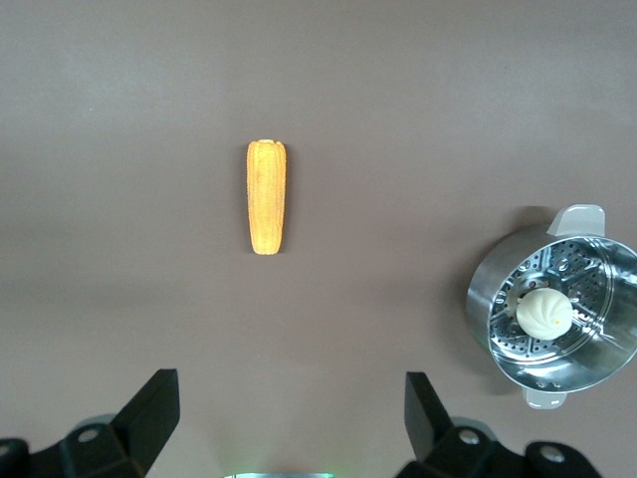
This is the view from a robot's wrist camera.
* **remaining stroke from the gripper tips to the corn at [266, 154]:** 347 mm
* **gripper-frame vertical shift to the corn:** 130 mm up
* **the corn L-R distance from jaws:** 56 mm left
